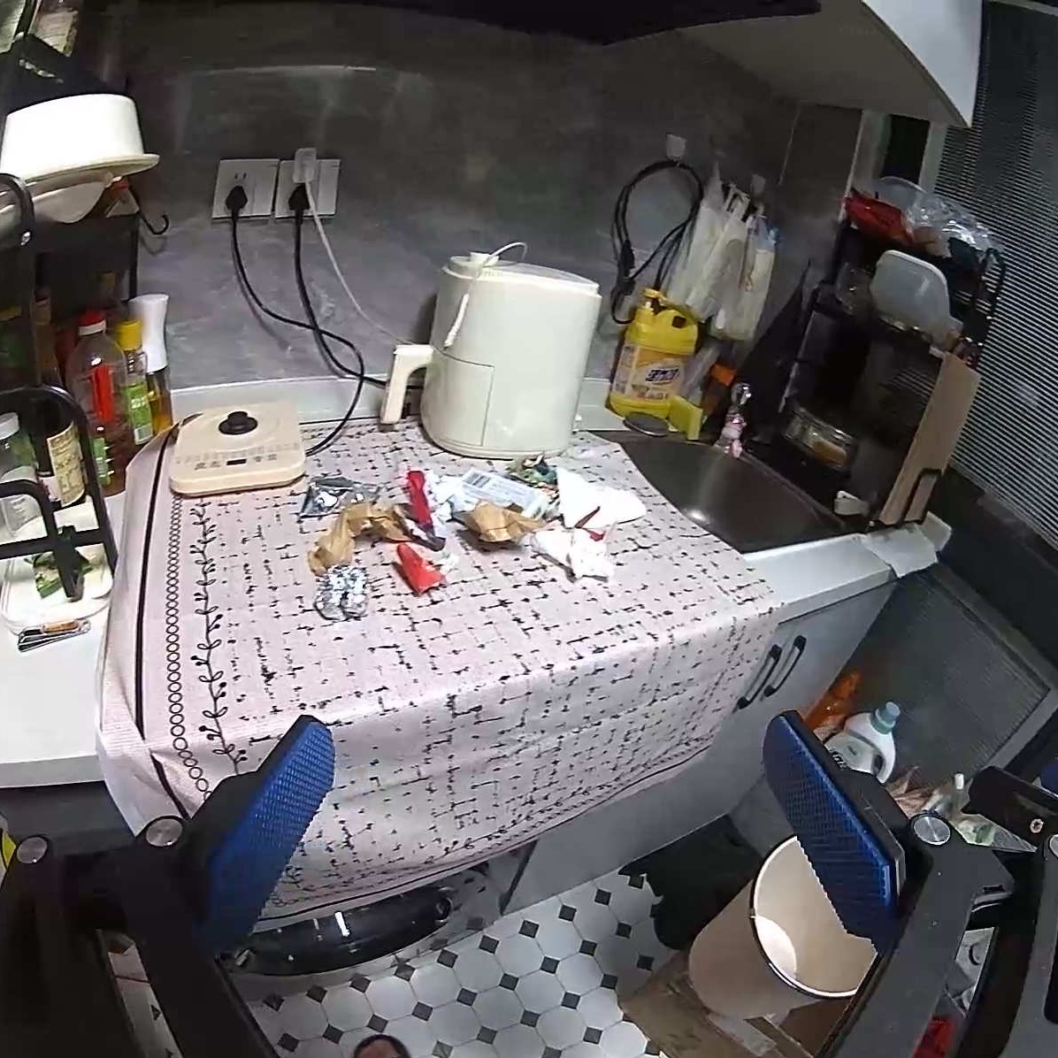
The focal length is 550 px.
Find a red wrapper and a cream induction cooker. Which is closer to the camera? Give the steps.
Red wrapper: at (418, 567), depth ≈ 46.9 cm
Cream induction cooker: at (239, 448), depth ≈ 58.1 cm
Depths: 46.9 < 58.1
Closer to the camera: red wrapper
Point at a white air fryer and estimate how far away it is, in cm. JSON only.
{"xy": [507, 355], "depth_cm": 63.0}
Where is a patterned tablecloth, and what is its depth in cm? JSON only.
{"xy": [458, 655], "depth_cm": 43.2}
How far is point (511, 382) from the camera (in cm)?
65.4
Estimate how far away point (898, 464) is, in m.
0.708
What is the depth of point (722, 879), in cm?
115.2
